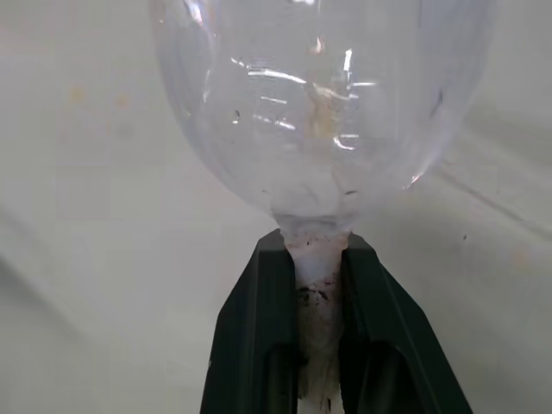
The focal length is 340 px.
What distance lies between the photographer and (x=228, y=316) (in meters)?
0.062

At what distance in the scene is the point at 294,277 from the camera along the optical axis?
69 millimetres

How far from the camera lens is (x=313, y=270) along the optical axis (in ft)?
0.236

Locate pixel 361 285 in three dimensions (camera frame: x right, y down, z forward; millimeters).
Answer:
(18, 15, 67)

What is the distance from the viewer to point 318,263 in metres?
0.072

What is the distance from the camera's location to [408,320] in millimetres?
63

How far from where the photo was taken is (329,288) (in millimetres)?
72

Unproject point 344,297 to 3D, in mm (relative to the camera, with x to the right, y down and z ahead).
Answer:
(15, 19, 70)

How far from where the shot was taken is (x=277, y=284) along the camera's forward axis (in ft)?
0.213

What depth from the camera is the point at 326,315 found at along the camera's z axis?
71mm

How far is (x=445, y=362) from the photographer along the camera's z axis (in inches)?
2.33

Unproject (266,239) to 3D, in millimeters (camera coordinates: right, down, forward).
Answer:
(-1, 7, 80)

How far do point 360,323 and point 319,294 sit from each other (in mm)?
12
